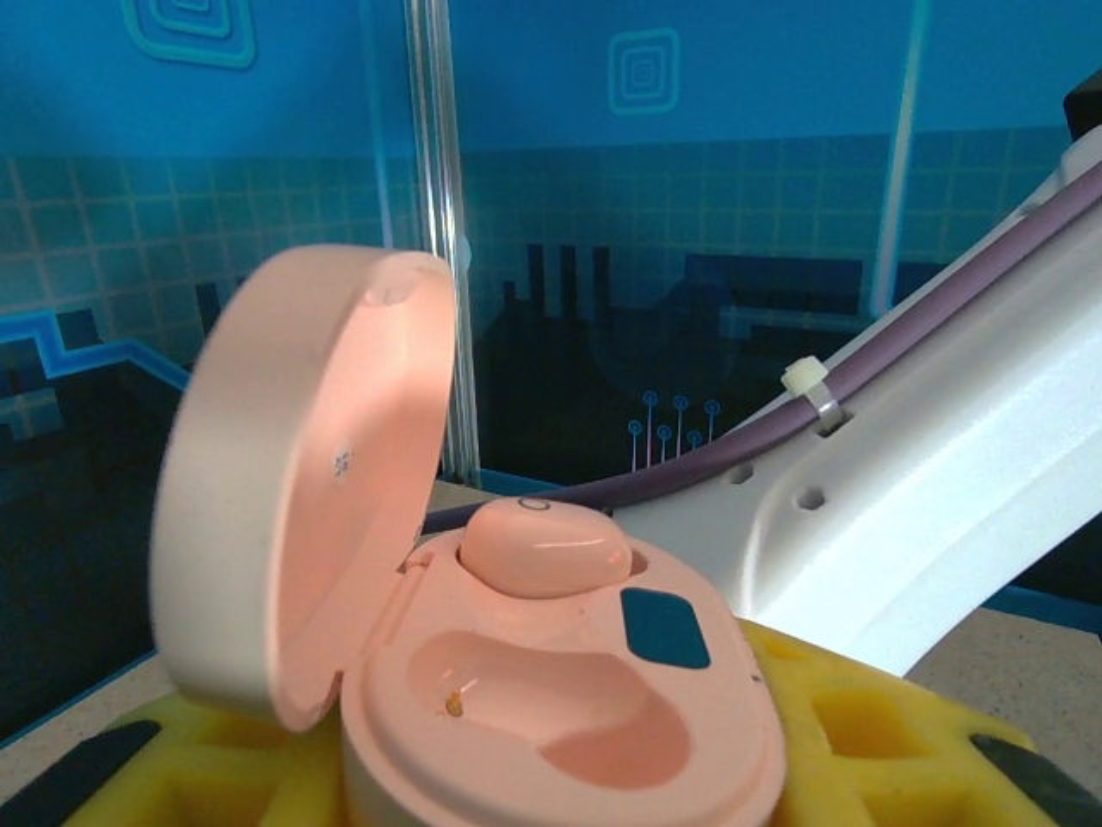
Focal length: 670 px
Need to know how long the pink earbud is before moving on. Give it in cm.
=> Approximately 2.3 cm.
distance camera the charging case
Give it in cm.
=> It's roughly 6.9 cm from the lens.
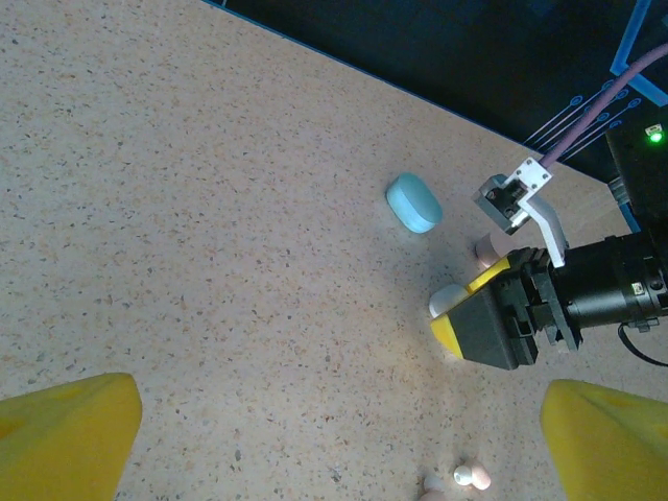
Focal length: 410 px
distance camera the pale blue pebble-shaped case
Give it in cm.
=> It's roughly 37.7 cm from the lens.
